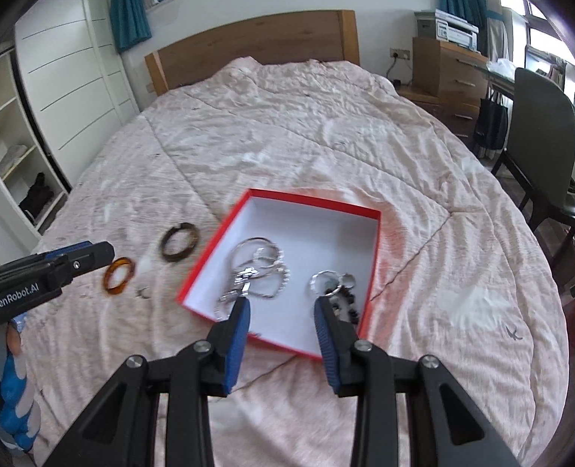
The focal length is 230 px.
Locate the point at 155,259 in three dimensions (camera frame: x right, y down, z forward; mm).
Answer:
(-215, 41, 331)

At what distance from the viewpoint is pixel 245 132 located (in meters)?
0.60

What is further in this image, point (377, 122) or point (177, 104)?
point (177, 104)

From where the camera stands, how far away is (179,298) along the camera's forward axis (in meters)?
0.24

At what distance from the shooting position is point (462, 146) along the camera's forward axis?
0.42m

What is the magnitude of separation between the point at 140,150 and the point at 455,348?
1017mm

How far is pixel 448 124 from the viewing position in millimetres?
1192

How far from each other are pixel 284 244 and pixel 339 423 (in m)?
0.24

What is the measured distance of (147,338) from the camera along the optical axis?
0.796ft

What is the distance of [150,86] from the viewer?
4.531ft

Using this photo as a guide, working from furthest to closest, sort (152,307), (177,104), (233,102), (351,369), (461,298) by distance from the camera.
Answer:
(177,104) → (233,102) → (152,307) → (461,298) → (351,369)

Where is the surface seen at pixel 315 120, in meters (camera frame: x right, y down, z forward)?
(0.084, -0.334, 0.619)

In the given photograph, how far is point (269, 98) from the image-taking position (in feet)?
2.68

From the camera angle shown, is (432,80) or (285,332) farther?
(432,80)

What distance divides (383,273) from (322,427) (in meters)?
0.19

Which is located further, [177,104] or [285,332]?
[177,104]

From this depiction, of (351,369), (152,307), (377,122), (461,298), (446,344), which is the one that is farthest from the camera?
(377,122)

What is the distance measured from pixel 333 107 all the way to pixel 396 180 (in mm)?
460

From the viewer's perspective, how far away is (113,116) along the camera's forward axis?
118.5 centimetres

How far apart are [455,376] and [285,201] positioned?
32.8 centimetres

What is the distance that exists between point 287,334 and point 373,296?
0.11 meters

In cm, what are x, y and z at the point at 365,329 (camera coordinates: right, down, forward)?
(8.1, 9.8, 21.3)

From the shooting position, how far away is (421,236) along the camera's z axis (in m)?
0.29
